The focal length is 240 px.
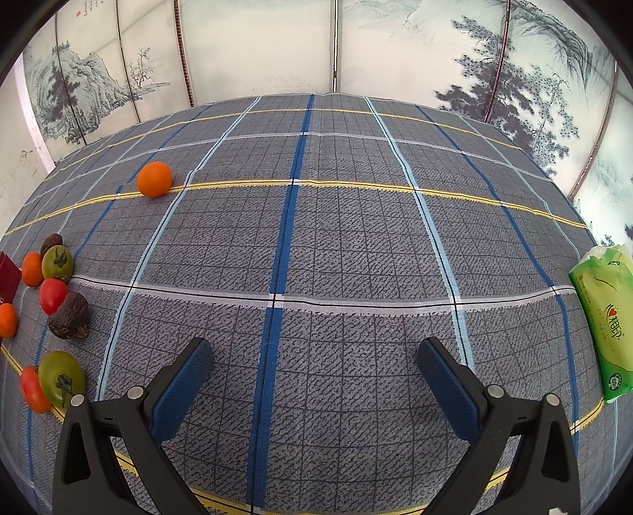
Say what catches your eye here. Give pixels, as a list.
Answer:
- green tissue pack (605,321)

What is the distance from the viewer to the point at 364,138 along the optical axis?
0.25 m

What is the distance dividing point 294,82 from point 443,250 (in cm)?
74.2

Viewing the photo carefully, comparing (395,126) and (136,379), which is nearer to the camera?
(136,379)

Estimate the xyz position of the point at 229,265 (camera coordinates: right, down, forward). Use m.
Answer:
(-0.052, -0.002, 0.140)

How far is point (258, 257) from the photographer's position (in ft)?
0.47

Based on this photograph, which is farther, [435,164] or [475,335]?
[435,164]

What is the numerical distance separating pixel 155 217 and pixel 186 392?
15.9 centimetres

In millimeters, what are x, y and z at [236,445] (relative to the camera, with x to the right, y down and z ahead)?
(-35, 77, 82)

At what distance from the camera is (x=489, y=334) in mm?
111

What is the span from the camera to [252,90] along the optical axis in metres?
0.61

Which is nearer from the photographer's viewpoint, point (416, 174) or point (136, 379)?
point (136, 379)

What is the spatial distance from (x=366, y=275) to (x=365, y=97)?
42.3 centimetres

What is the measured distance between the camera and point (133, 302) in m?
0.12

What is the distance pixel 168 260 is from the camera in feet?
0.47

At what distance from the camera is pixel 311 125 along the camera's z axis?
0.887 ft

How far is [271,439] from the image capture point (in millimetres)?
85

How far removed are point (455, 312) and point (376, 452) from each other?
0.09m
